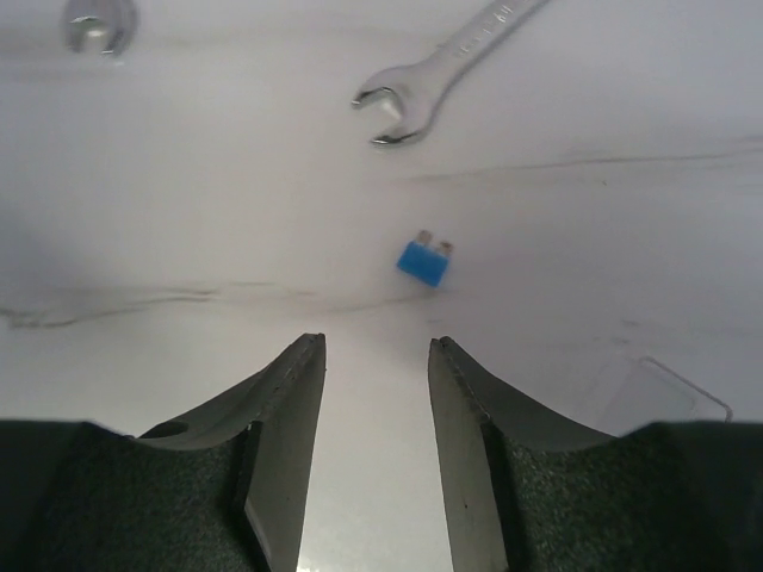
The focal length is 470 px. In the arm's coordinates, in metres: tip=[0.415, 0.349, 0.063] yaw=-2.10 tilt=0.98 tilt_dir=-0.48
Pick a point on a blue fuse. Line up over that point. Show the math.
Blue fuse: pixel (422, 261)
Spot straight below the gripper: (381, 344)
Error right in the image ≈ 0.018 m
Error up in the image ≈ 0.033 m
Image right, in the arm's axes = (cos(yaw), sin(yaw)) = (cos(-2.10), sin(-2.10)) = (-0.505, -0.863)
Image up, in the arm's axes = (-sin(yaw), cos(yaw)) = (0.863, -0.505)
Move = error right × image right + error up × image up = 0.018 × (-0.505, -0.863) + 0.033 × (0.863, -0.505) = (0.019, -0.032) m
Target = tip + move = (0.415, 0.349) + (0.019, -0.032) = (0.434, 0.317) m
Distance to move = √(0.019² + (-0.032)²) = 0.037 m
Already lined up (within 0.02 m)? 0.037 ≥ 0.02, so no
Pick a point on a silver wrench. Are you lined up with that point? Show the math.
Silver wrench: pixel (417, 88)
Spot straight below the gripper: (381, 344)
Error right in the image ≈ 0.016 m
Error up in the image ≈ 0.107 m
Image right, in the arm's axes = (cos(yaw), sin(yaw)) = (cos(-2.10), sin(-2.10)) = (-0.505, -0.863)
Image up, in the arm's axes = (-sin(yaw), cos(yaw)) = (0.863, -0.505)
Move = error right × image right + error up × image up = 0.016 × (-0.505, -0.863) + 0.107 × (0.863, -0.505) = (0.084, -0.068) m
Target = tip + move = (0.415, 0.349) + (0.084, -0.068) = (0.499, 0.281) m
Distance to move = √(0.084² + (-0.068)²) = 0.108 m
Lined up (within 0.02 m)? 0.108 ≥ 0.02, so no
